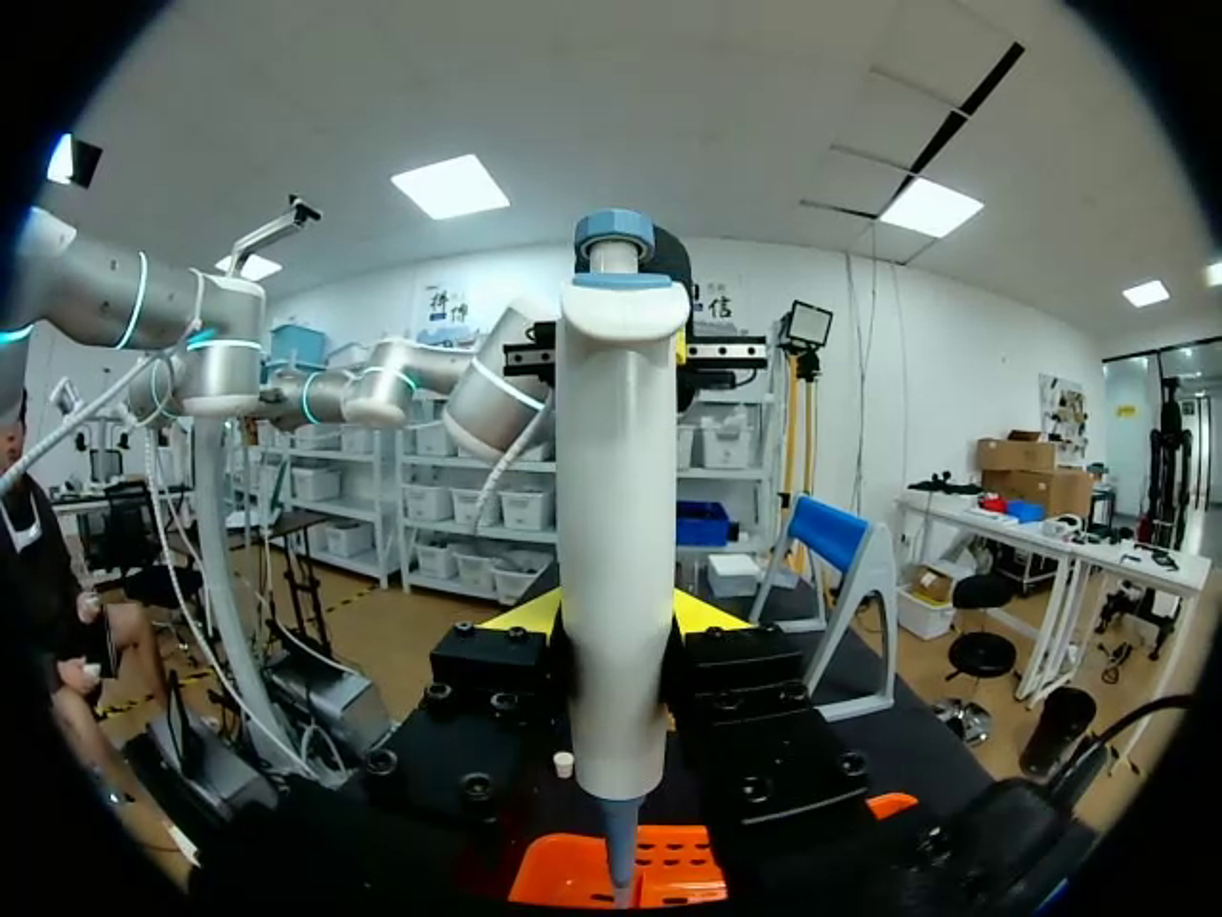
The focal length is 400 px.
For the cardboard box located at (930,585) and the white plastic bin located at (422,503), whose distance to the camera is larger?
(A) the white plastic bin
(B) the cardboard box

(A) the white plastic bin

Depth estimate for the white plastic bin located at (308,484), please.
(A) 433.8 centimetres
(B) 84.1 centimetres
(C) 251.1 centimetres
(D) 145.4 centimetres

(C) 251.1 centimetres

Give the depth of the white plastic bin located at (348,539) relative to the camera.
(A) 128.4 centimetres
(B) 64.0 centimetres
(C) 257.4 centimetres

(C) 257.4 centimetres

